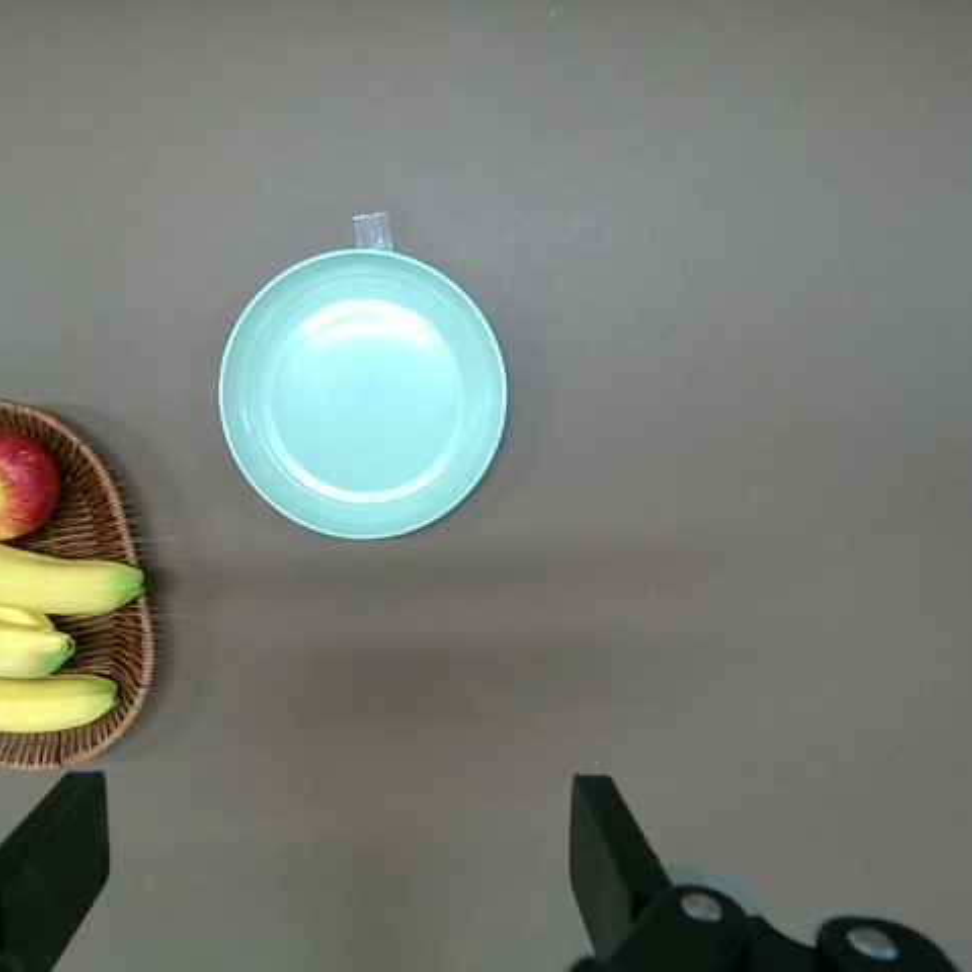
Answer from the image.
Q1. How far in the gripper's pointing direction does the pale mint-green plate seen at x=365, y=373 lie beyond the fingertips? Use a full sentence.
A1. The along-axis distance from the fingertips to the pale mint-green plate seen at x=365, y=373 works out to 0.400 m.

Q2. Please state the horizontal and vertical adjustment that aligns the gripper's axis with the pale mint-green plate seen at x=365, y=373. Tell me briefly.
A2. Go 0.008 m to the left and 0.113 m up.

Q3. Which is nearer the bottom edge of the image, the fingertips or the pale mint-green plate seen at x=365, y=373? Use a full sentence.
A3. The fingertips are closer to the bottom edge than the pale mint-green plate seen at x=365, y=373.

